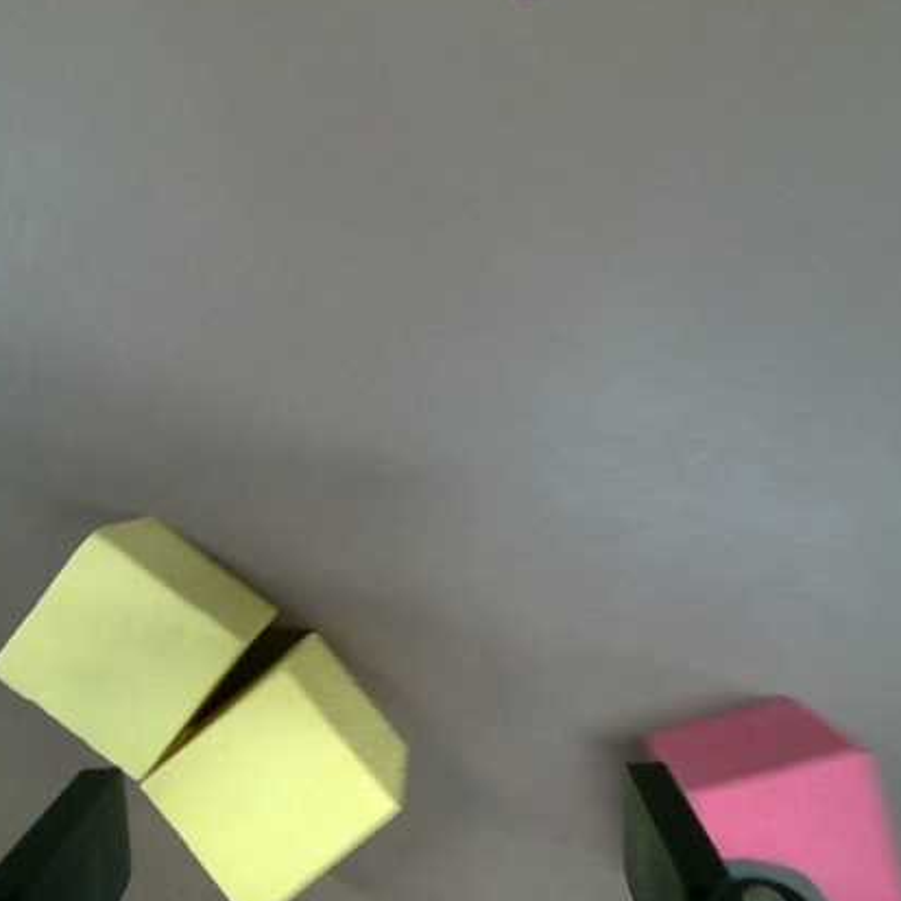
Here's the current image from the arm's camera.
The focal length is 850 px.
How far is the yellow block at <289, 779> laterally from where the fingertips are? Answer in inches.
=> 1.3in left
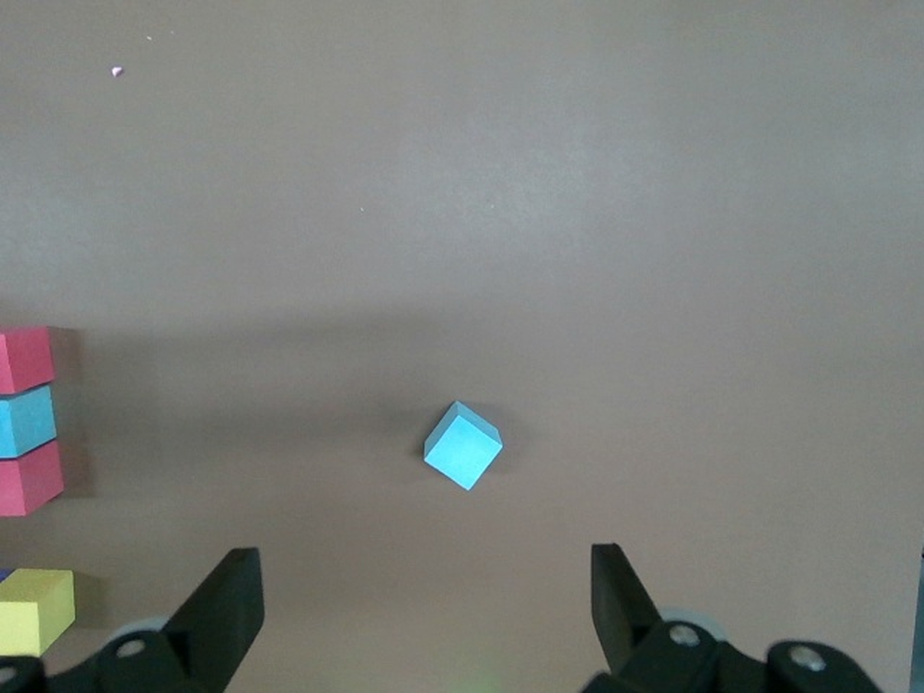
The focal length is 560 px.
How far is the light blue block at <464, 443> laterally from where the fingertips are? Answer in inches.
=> 0.5in right
